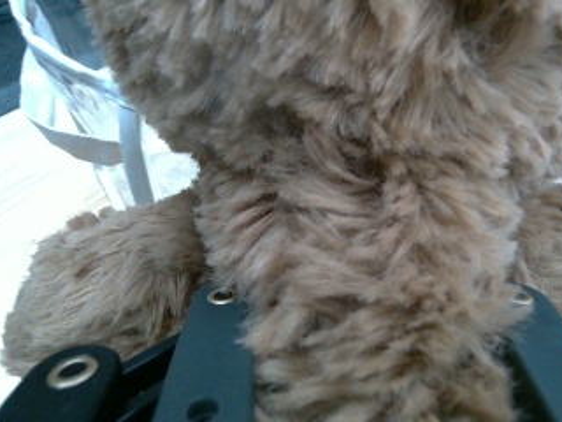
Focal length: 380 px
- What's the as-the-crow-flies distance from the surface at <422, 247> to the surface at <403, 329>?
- ~1.5 centimeters
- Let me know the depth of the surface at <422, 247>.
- ~6.8 centimeters
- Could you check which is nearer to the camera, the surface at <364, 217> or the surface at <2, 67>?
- the surface at <364, 217>
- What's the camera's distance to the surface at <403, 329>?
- ~6.5 centimeters
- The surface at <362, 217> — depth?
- ~7.3 centimeters
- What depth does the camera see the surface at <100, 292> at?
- ~9.4 centimeters
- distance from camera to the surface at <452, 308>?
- ~6.5 centimeters
